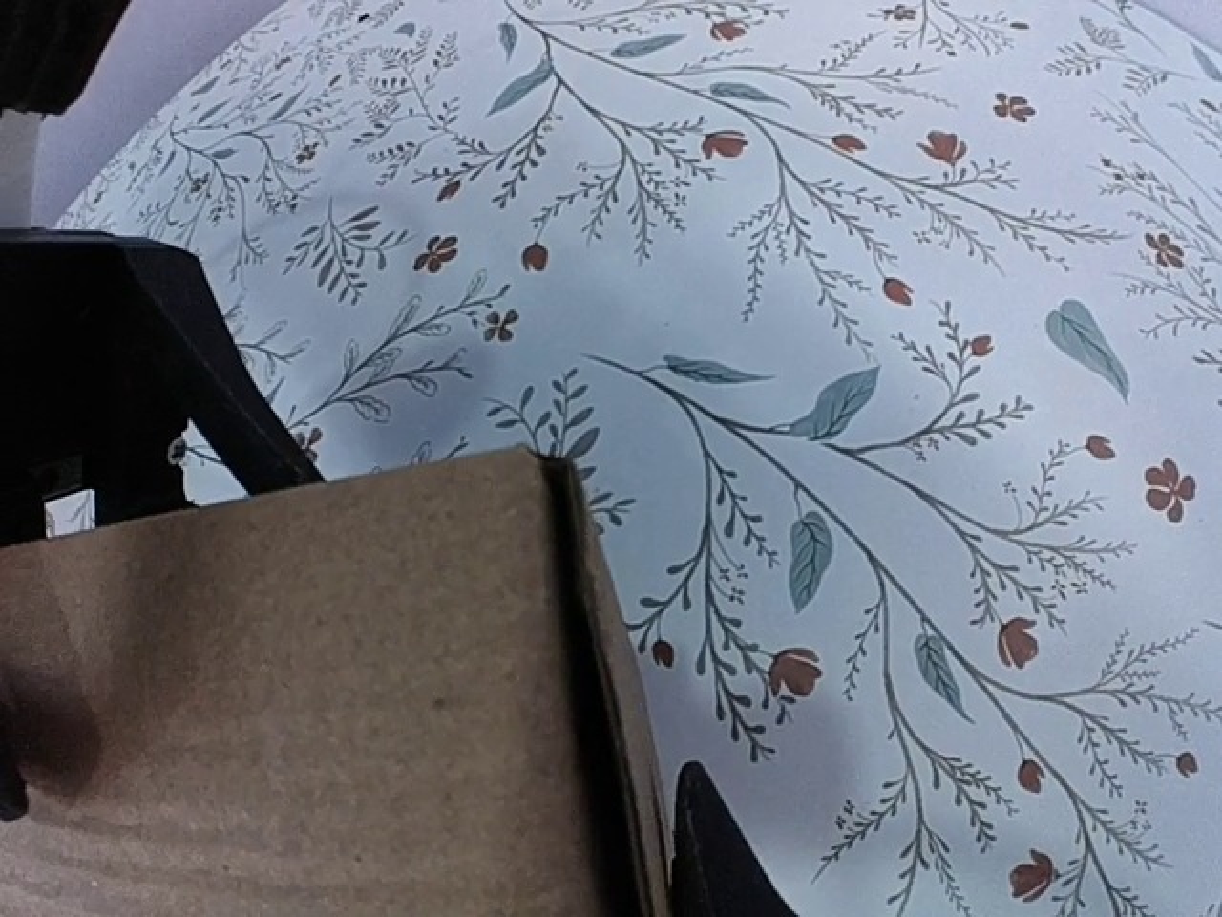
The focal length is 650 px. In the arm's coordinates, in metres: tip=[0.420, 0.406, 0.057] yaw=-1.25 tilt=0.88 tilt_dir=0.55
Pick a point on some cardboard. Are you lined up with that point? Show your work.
Cardboard: at (354, 698)
Spot straight below the gripper: (676, 769)
Gap right in the image ≈ -0.006 m
Gap up in the image ≈ 0.013 m
Image right, in the arm's axes = (cos(yaw), sin(yaw)) = (cos(-1.25), sin(-1.25)) = (0.315, -0.949)
Image up, in the arm's axes = (-sin(yaw), cos(yaw)) = (0.949, 0.315)
Move = gap right × image right + gap up × image up = -0.006 × (0.315, -0.949) + 0.013 × (0.949, 0.315) = (0.010, 0.010) m
Goal = tip + move = (0.420, 0.406) + (0.010, 0.010) = (0.430, 0.416) m
Distance to move = √(0.010² + 0.010²) = 0.014 m
Lined up (within 0.02 m)? 0.014 < 0.02, so yes
